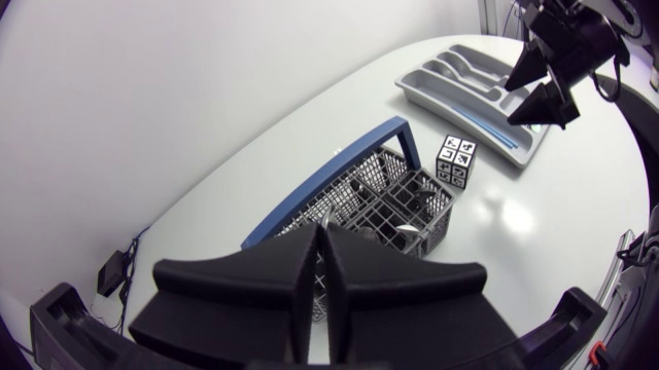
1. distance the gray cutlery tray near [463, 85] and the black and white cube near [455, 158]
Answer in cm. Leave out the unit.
28.2
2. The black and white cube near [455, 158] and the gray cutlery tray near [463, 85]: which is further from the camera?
gray cutlery tray
